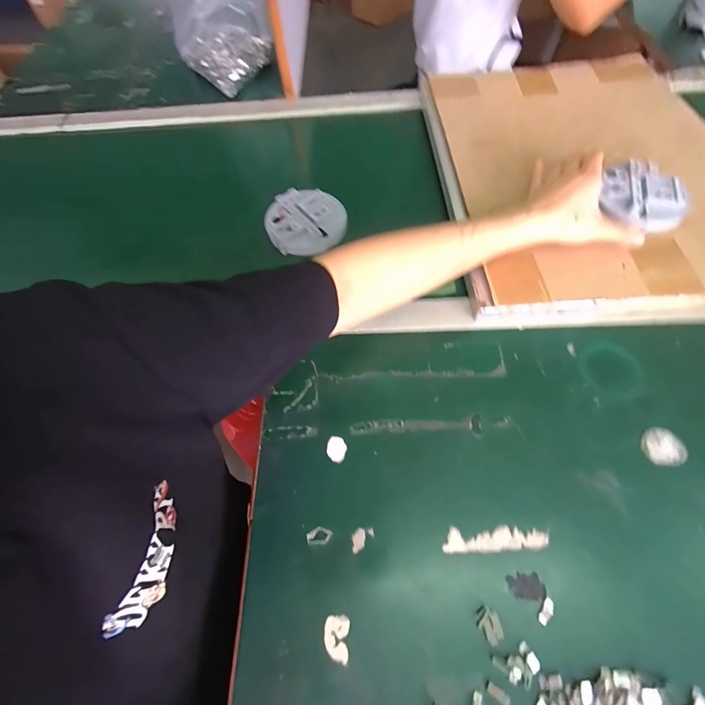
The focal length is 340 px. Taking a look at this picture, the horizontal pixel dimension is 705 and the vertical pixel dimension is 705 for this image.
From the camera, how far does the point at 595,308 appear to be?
0.35 meters

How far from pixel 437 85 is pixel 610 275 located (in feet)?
1.31

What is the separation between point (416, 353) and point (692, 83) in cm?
68.0

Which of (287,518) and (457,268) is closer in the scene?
(287,518)

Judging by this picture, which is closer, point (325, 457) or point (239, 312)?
point (239, 312)

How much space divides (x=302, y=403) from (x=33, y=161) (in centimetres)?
72.2

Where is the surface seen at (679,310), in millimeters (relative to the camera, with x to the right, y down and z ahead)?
(333, -42, 348)

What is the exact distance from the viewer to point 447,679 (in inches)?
9.35

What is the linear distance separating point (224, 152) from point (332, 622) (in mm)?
739

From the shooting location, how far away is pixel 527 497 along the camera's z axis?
0.941 ft

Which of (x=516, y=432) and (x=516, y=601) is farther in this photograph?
(x=516, y=432)

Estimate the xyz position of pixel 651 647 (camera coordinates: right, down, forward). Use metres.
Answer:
(0.208, 0.205, 0.238)

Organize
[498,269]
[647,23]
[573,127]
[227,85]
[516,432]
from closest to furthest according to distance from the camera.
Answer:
[516,432] < [498,269] < [573,127] < [227,85] < [647,23]

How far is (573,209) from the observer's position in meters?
0.35

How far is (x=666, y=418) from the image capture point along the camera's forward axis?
30.9cm

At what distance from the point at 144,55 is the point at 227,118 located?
280 millimetres

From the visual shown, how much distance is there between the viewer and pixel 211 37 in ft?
2.03

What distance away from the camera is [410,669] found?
242 millimetres

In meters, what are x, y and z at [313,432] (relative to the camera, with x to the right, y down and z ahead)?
(-0.036, 0.075, 0.320)

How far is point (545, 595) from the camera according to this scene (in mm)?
256

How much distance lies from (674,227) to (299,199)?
0.44 m

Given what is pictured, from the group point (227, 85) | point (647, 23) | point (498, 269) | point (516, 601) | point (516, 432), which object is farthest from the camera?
point (647, 23)

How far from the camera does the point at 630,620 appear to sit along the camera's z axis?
9.63 inches
